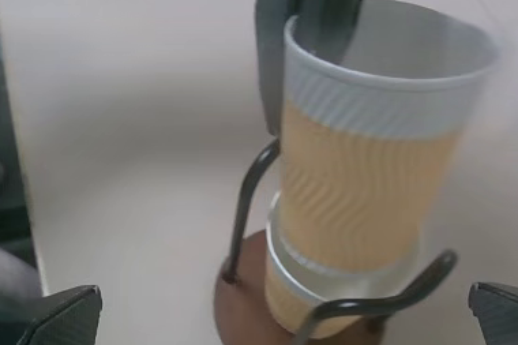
At its longest, the cup located at (374, 123) measures roughly 100 mm.
A gripper closing on the cup located at (374, 123) needs an opening of about 56 mm.
The range from the camera to the cup located at (374, 123) is 158 mm.
